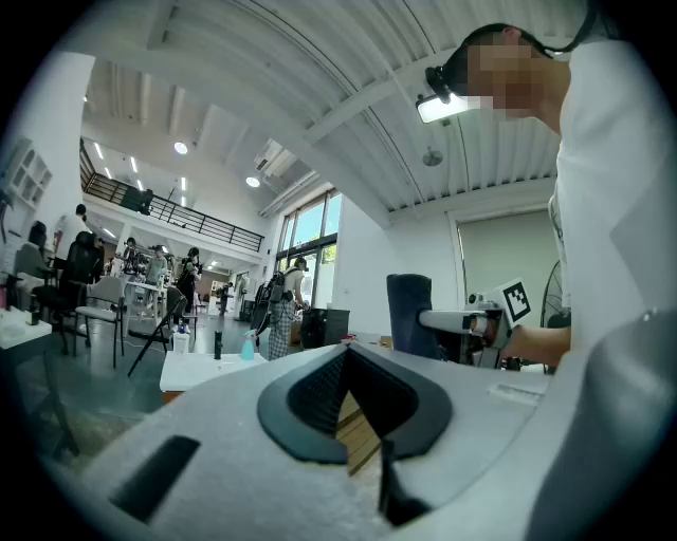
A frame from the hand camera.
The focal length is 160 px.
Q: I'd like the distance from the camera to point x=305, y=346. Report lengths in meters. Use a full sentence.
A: The depth of point x=305, y=346 is 2.33 metres.
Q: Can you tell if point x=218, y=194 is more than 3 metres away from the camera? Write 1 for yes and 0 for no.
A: 1
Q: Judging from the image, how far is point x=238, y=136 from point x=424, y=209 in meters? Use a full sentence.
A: Going straight from point x=238, y=136 to point x=424, y=209 covers 5.95 metres.
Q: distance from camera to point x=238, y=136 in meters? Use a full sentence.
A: The range from the camera to point x=238, y=136 is 3.76 metres.
